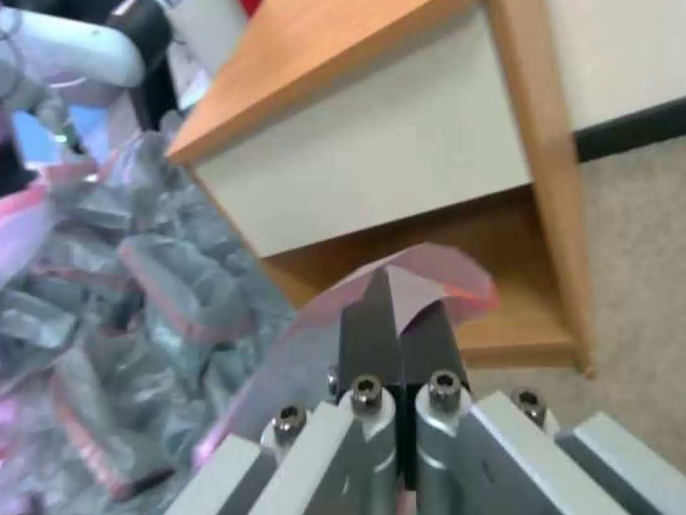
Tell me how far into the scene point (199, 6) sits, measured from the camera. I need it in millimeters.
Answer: 1019 mm
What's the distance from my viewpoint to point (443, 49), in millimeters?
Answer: 314 mm
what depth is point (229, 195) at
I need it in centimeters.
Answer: 50.4 cm
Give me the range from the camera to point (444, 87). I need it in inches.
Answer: 13.3 in
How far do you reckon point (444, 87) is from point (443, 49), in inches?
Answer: 1.1 in
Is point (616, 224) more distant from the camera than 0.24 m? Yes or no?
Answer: yes
